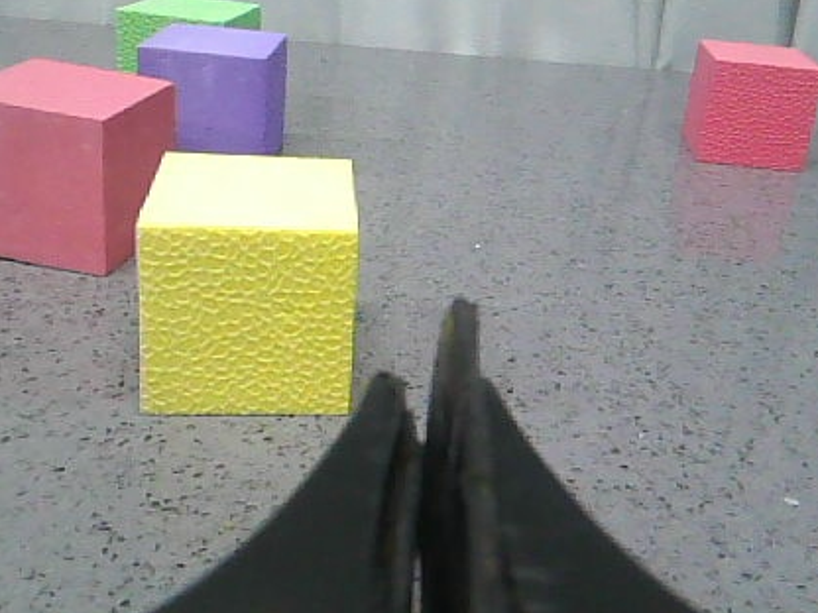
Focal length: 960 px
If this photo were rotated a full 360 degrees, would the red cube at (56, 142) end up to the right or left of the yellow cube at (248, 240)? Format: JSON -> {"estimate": "left"}
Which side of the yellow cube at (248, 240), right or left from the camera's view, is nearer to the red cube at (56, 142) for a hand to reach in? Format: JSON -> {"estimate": "left"}
